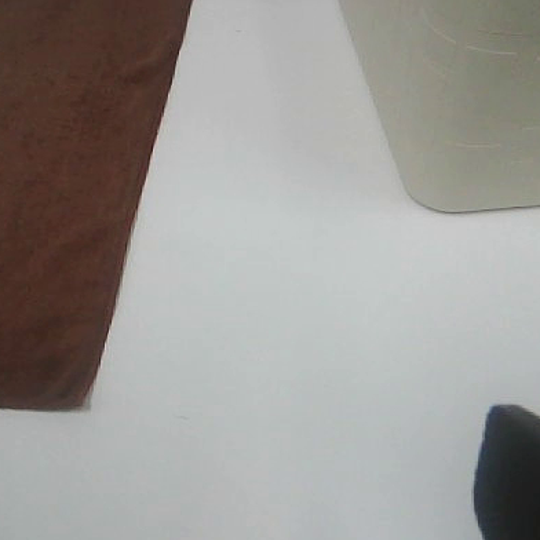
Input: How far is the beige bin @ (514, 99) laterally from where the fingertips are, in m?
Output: 0.167 m right
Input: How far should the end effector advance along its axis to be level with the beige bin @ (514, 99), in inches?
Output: about 11.5 in
